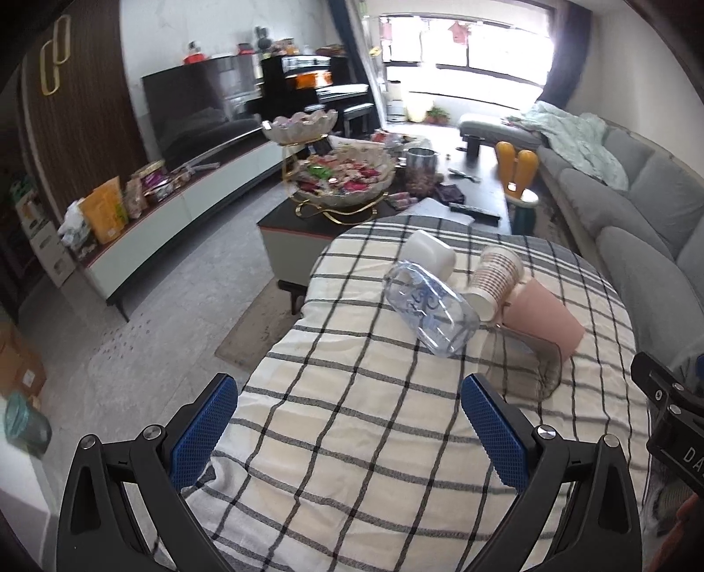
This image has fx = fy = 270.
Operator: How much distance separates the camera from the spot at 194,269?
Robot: ~51.5 inches.
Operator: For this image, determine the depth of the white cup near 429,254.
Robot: ~14.0 inches.
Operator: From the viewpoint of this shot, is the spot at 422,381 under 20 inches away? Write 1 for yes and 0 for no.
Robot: 1
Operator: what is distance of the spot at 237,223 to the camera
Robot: ~63.7 inches.
